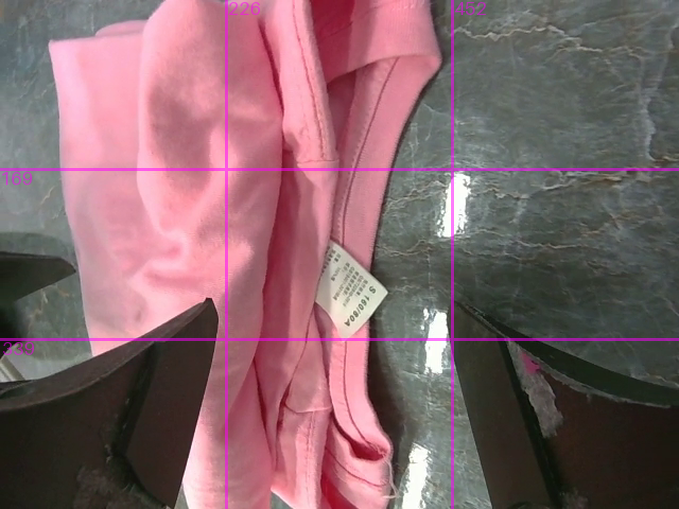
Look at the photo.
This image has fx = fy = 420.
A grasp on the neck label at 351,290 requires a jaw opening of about 2.9cm.
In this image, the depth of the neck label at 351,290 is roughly 17.4cm.
